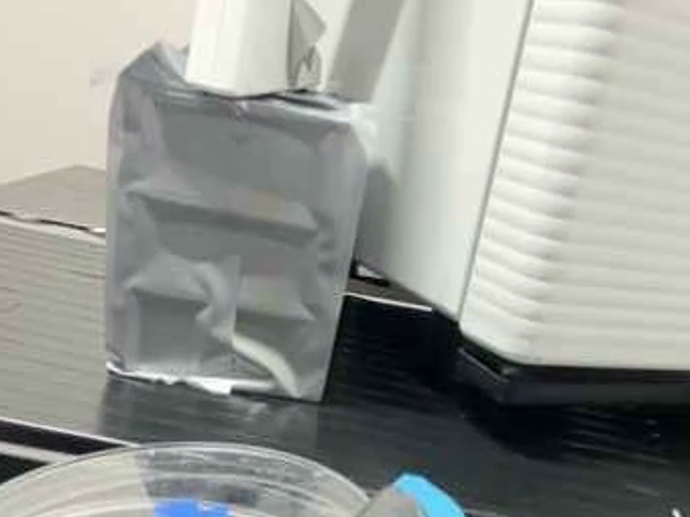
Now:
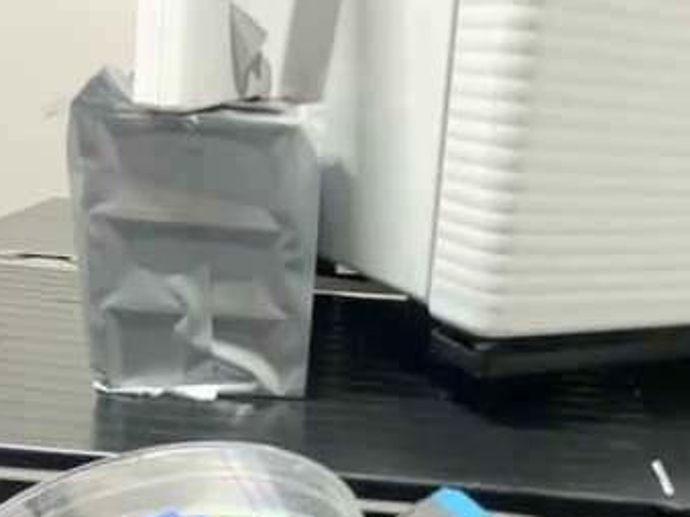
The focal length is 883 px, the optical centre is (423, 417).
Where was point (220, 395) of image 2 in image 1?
[235, 391]
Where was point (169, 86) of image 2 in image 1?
[224, 69]
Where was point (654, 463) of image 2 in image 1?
[674, 512]
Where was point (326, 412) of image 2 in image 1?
[340, 419]
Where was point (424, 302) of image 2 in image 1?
[455, 318]
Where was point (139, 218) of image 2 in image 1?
[174, 201]
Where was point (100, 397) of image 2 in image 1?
[112, 379]
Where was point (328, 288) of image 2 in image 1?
[351, 290]
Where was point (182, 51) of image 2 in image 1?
[240, 35]
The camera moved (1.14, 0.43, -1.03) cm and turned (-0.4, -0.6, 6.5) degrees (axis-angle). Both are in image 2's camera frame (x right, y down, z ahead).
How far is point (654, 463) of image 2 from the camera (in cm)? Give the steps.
In image 1: (674, 512)
Lens distortion: small
Without the rotation = (674, 512) rotated by (0.4, 0.6, -6.5) degrees = (693, 476)
Disparity in x = 693 - 654 = 39 px
Pixels from centre = 693 - 423 = 270 px
Depth = (focal length * move right - pixels from centre * move ahead) / disparity = (883 * 1.14 - 270 * (-1.03)) / 39 = (1006.62 - (-278.1)) / 39 = 1284.72 / 39 = 32.9 cm
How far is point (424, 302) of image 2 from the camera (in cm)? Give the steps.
In image 1: (455, 318)
Lens distortion: small
Without the rotation = (455, 318) rotated by (0.4, 0.6, -6.5) degrees = (452, 308)
Disparity in x = 452 - 424 = 28 px
Pixels from centre = 452 - 423 = 29 px
Depth = (focal length * move right - pixels from centre * move ahead) / disparity = (883 * 1.14 - 29 * (-1.03)) / 28 = (1006.62 - (-29.87)) / 28 = 1036.49 / 28 = 37.0 cm
